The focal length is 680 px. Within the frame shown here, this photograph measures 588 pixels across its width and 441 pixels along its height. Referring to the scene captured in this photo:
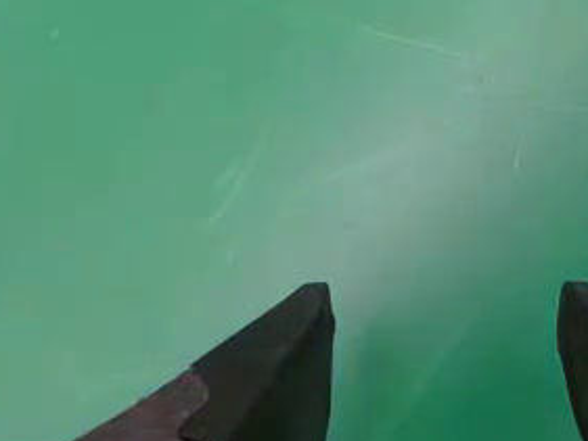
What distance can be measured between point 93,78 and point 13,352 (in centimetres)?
6.2

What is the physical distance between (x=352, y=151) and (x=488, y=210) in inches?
1.23

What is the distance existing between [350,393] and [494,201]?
0.049 meters

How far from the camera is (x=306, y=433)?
88 mm

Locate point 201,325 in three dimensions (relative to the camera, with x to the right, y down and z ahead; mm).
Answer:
(-18, 22, 145)

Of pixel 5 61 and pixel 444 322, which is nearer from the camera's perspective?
pixel 444 322

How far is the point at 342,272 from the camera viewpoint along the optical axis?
5.55 inches

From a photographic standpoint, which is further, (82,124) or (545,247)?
(82,124)

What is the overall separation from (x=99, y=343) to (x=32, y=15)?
7.7 cm

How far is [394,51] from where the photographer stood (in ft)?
0.476

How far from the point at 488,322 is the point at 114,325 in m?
0.078

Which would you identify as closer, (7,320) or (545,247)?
(545,247)

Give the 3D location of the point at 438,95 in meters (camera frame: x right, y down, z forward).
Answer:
(0.031, -0.027, 0.142)

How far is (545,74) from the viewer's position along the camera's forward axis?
0.452 feet

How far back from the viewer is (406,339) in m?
0.137

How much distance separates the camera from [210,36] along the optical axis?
154mm

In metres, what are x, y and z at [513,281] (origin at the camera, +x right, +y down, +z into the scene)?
(0.045, 0.012, 0.134)

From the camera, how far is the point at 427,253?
13.8 cm

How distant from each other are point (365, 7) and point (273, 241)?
0.055m

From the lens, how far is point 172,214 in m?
0.150

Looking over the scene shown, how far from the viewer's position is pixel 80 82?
159 millimetres
